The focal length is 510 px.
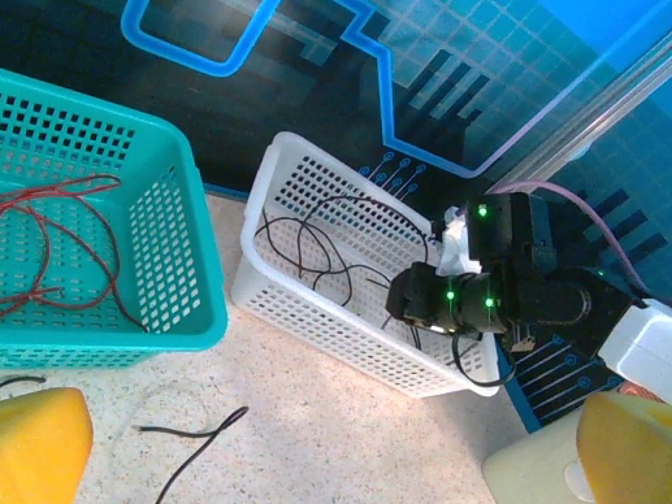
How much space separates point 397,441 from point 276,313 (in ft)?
0.675

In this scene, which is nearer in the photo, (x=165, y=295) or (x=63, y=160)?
(x=165, y=295)

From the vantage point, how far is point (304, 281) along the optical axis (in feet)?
2.129

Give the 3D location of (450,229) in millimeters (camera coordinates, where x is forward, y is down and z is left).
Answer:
(546, -25, -123)

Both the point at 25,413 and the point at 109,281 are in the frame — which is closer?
the point at 25,413

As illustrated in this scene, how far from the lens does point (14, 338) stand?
0.296 metres

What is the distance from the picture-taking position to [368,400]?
600mm

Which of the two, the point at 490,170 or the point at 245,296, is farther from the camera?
the point at 490,170

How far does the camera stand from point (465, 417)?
2.266 feet

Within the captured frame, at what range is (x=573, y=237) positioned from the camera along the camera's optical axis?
2.657 ft

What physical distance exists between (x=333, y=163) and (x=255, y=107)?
0.426 ft

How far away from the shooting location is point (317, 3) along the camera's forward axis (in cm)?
52.4

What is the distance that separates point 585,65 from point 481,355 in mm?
444

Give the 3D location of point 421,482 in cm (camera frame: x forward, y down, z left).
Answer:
(57.1, 25.6, -9.5)

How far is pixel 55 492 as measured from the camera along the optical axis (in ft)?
0.279

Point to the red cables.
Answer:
(13, 227)

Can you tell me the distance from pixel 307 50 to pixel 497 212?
28.4 centimetres

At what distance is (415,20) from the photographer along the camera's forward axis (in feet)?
1.894
